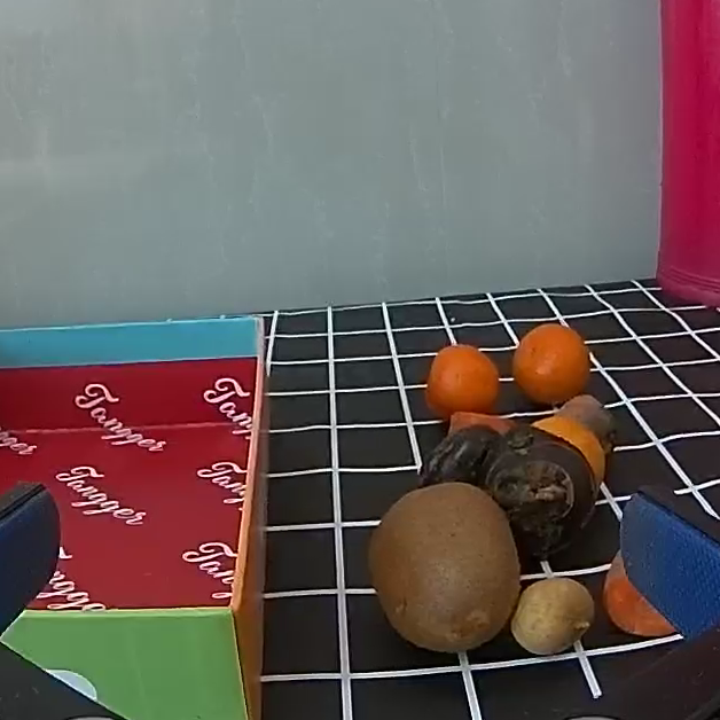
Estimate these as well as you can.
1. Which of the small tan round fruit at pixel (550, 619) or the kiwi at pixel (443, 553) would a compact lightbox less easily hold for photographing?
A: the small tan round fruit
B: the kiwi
B
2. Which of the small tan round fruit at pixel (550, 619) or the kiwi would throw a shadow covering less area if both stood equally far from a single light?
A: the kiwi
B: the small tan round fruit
B
